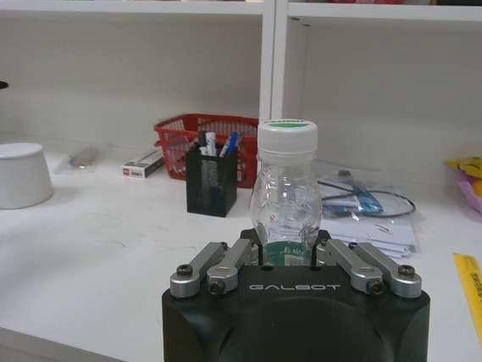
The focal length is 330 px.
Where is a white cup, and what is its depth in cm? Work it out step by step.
Location: (21, 174)
Opposite edges: (26, 142), (26, 207)
Span in the image = 207 − 142 = 65 px
Actual span ≈ 11.6 cm
Distance = focal length × actual span / span in the image = 330 × 11.6 / 65 = 58.9 cm
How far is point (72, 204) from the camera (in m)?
0.595
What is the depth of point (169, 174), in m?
0.726
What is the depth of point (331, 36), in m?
0.716
